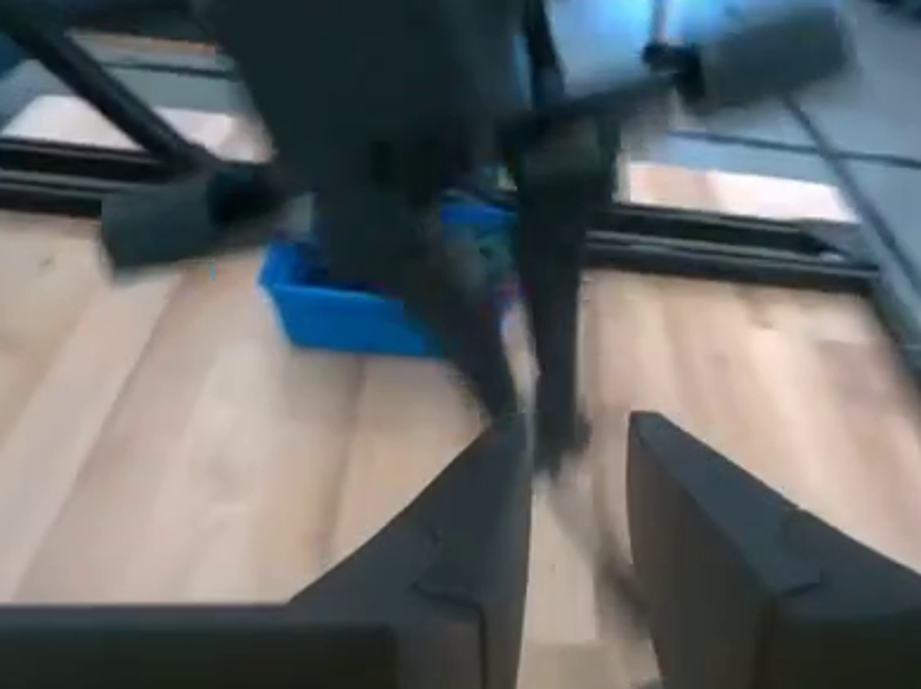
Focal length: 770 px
| forward reach from the jaw tips to the blue basket at (336, 319) (inches) | 14 |
| the blue basket at (336, 319) L/R of the gripper | left |
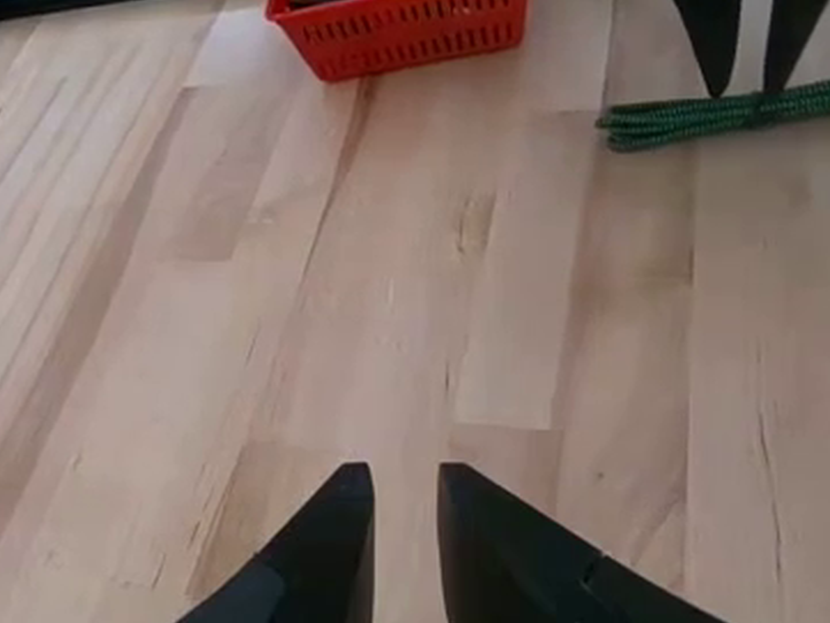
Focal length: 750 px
| forward reach from the jaw tips to the red basket at (440, 19) (inches) | 14 |
| the red basket at (440, 19) L/R of the gripper | right |
